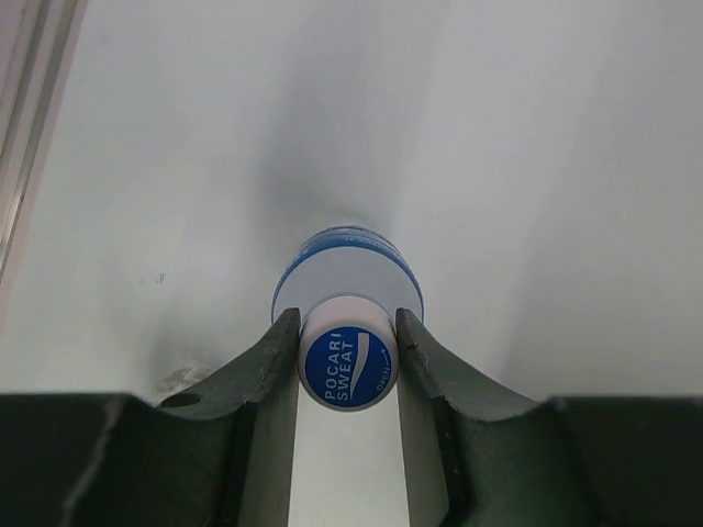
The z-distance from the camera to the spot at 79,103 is 31.6 centimetres.
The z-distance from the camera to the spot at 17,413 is 3.4 centimetres.
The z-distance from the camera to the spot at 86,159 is 31.9 centimetres.
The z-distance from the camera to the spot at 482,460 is 5.3 centimetres.
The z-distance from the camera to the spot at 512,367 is 34.6 centimetres.
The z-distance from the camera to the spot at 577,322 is 34.6 centimetres.
